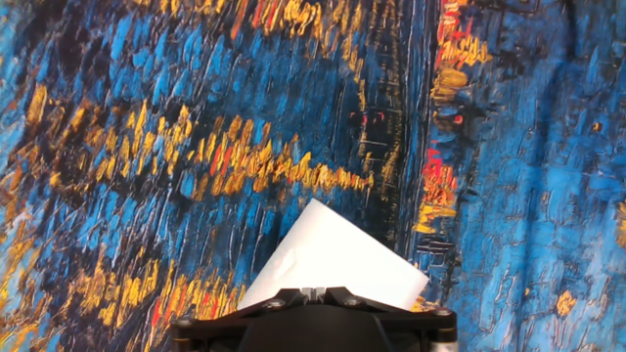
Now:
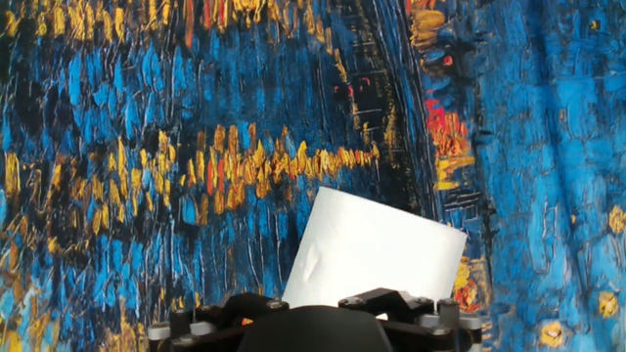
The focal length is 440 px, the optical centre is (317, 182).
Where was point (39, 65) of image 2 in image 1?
[93, 14]
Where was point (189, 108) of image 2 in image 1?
[216, 92]
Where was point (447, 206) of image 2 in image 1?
[419, 248]
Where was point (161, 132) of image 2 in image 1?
[184, 107]
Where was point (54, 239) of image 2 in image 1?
[57, 174]
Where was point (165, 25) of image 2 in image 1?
[217, 13]
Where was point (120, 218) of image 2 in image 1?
[124, 173]
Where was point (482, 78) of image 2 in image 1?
[484, 144]
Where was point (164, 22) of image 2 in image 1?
[217, 10]
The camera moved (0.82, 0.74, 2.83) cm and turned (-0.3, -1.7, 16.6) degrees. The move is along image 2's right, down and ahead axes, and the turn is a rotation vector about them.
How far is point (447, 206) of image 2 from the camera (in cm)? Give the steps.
Same point in image 1: (419, 248)
Lens distortion: small
With the camera's turn undone = (419, 248) rotated by (0.3, 1.7, -16.6) degrees = (447, 212)
Parallax in y = 212 - 206 = 6 px, too small to triangulate
Depth: about 40.2 cm
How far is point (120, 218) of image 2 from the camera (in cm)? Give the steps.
Same point in image 1: (124, 173)
Lens distortion: small
With the camera's turn undone = (124, 173) rotated by (0.3, 1.7, -16.6) degrees = (144, 224)
Parallax in x = 144 - 120 = 24 px
Pixels from centre = 144 - 317 = -173 px
Depth = (focal length * move right - pixels from centre * move ahead) / parallax = (440 * 0.82 - (-173) * 2.83) / 24 = (360.8 - (-489.59)) / 24 = 850.39 / 24 = 35.4 cm
